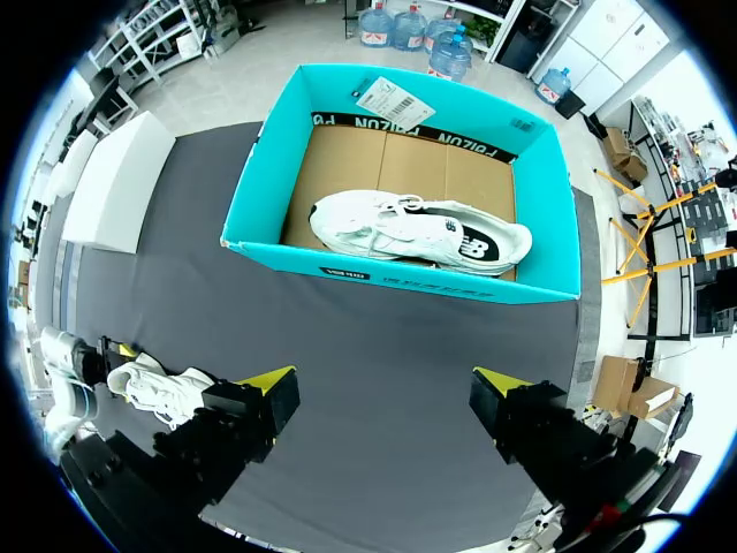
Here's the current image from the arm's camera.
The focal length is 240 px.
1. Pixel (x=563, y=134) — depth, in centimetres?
143.5 cm.
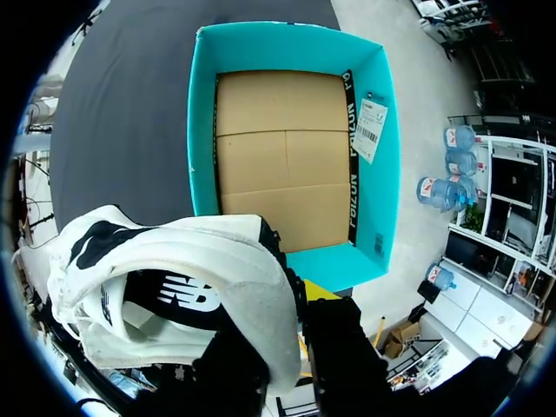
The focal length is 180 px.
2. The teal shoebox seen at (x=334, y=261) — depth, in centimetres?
33.9 cm.
